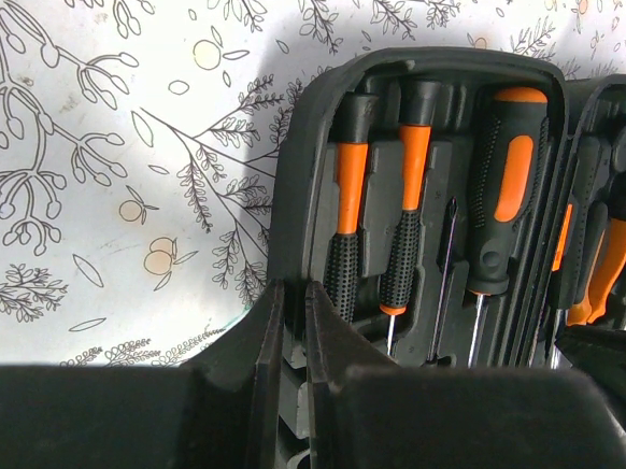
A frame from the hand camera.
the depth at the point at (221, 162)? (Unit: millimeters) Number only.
143
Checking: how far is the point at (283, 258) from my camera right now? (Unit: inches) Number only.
5.8
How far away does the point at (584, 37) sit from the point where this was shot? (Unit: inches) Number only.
9.5
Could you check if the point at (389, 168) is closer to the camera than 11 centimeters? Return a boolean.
false
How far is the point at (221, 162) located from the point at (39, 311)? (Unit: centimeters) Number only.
7.3
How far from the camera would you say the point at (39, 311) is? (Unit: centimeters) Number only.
12.4
